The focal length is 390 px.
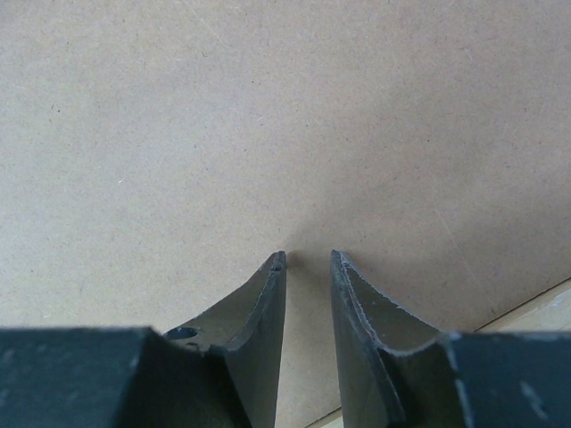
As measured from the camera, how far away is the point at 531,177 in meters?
0.138

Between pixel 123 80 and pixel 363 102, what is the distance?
99mm

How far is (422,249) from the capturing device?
147 millimetres

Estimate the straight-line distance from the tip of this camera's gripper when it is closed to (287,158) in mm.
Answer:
41

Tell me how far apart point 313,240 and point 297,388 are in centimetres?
6.4

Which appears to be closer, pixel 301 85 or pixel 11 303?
pixel 301 85

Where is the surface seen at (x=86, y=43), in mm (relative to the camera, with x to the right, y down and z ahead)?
(-82, -71, 165)

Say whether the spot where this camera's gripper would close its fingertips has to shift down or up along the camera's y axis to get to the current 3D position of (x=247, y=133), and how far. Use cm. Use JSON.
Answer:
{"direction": "up", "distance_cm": 5.0}

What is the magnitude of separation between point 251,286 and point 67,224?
10.9cm

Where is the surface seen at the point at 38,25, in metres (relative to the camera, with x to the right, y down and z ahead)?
(-0.103, -0.079, 0.168)

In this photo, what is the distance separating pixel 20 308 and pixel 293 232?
13.1 centimetres

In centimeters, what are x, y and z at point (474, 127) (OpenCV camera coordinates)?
(7.1, -3.2, 14.0)

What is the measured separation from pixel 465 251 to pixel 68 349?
0.463 ft

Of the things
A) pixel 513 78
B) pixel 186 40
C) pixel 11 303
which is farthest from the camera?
pixel 11 303

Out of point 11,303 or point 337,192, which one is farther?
point 11,303

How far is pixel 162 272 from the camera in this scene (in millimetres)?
167

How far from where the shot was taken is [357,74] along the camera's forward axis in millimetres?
146

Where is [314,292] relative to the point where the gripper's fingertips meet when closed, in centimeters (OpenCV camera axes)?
(0.3, 1.4, 0.7)

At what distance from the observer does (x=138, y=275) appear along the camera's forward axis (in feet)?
0.556

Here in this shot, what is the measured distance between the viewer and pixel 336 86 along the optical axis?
0.148 m

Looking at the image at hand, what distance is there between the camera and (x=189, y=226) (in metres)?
0.163

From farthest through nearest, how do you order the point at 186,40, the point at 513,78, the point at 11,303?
the point at 11,303 > the point at 186,40 > the point at 513,78

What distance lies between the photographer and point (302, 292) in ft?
0.516

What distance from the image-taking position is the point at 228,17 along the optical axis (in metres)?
0.153

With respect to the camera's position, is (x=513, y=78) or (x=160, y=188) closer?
(x=513, y=78)

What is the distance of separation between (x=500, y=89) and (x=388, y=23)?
0.158 feet

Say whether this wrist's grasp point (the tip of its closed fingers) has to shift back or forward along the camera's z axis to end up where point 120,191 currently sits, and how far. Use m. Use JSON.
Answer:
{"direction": "forward", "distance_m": 0.018}
